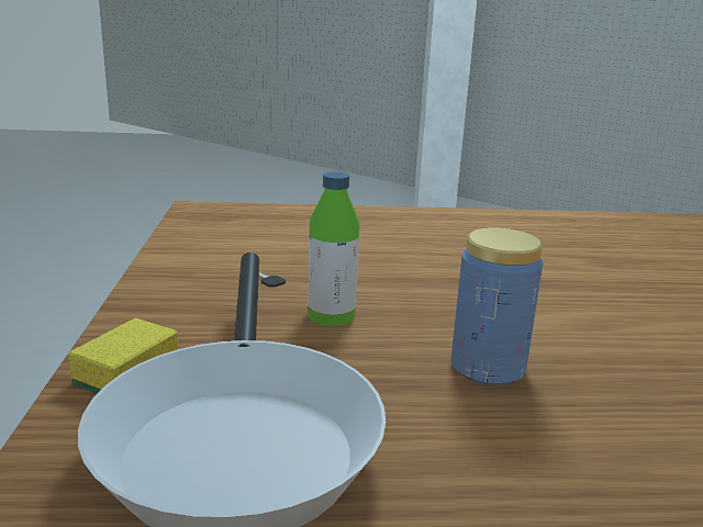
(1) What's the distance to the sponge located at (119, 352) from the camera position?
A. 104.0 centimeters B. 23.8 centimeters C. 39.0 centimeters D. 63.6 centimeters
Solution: D
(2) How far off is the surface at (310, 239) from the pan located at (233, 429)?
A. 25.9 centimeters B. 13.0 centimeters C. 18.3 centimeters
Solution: A
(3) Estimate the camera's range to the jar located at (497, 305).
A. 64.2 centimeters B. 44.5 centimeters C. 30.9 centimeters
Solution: A
